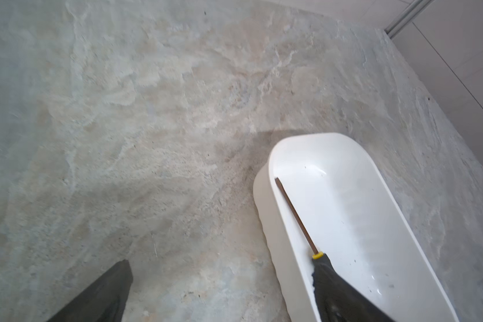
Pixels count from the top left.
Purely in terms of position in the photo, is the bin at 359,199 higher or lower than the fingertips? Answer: higher
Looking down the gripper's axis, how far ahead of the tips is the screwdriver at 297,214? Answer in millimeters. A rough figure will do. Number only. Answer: 121
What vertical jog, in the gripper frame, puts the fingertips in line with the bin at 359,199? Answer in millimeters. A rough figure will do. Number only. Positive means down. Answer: 87
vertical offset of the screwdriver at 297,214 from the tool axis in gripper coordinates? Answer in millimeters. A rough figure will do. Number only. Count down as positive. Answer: 90
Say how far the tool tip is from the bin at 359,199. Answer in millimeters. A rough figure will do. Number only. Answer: 245
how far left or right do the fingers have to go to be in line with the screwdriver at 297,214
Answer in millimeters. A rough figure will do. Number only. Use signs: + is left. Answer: -87
